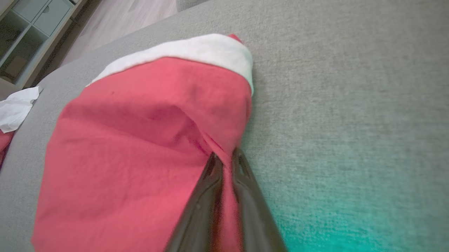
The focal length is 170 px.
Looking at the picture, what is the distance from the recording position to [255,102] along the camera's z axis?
114 mm

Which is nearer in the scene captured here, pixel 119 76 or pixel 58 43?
pixel 119 76

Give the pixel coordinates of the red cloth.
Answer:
(140, 139)

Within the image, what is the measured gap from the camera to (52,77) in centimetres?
35.2

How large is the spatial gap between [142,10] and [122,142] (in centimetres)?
163.5

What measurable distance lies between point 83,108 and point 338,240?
155 millimetres

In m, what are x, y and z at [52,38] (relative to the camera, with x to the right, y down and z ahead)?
(-1.565, -0.921, 1.484)

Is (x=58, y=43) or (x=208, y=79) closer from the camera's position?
(x=208, y=79)

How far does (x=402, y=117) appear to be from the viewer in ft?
0.26

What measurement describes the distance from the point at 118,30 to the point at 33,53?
98.6cm

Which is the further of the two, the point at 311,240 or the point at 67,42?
the point at 67,42

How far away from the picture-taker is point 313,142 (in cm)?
9.2

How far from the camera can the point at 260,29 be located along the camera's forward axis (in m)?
0.14

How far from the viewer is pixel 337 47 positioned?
10.8 centimetres

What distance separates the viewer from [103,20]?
157.9 cm

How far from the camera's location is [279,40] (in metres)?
0.13

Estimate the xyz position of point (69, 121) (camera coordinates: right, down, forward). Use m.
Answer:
(-0.100, -0.012, 0.109)

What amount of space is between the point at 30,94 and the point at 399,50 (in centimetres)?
56.8
